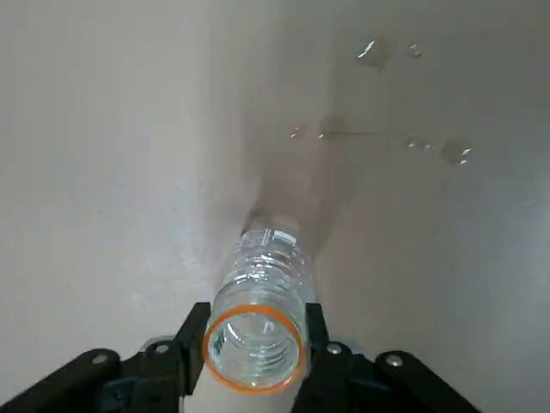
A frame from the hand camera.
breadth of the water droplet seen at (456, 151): 1.8 centimeters.
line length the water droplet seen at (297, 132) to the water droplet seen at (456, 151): 10.4 centimeters.
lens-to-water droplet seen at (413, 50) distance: 20.3 centimeters.
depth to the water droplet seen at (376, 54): 20.4 centimeters.
